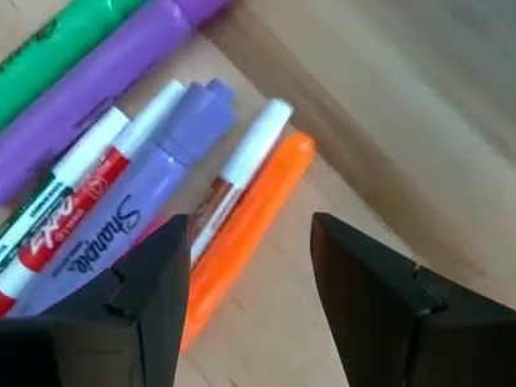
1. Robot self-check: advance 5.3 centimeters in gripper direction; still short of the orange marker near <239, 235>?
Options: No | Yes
No
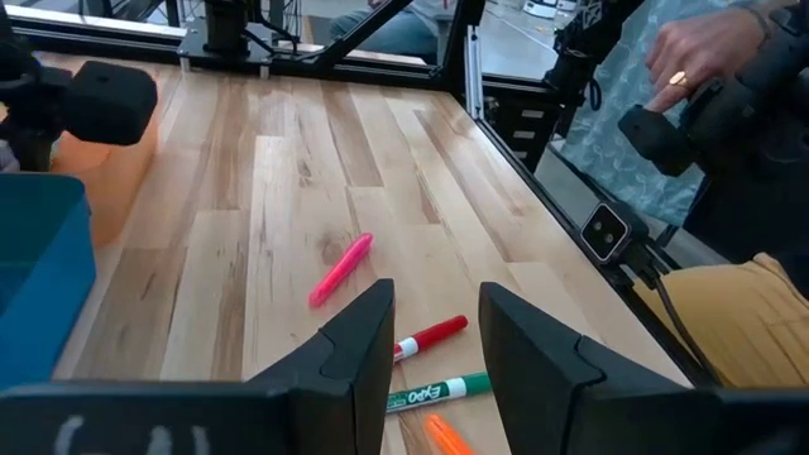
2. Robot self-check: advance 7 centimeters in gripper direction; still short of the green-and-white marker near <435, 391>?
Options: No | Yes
Yes
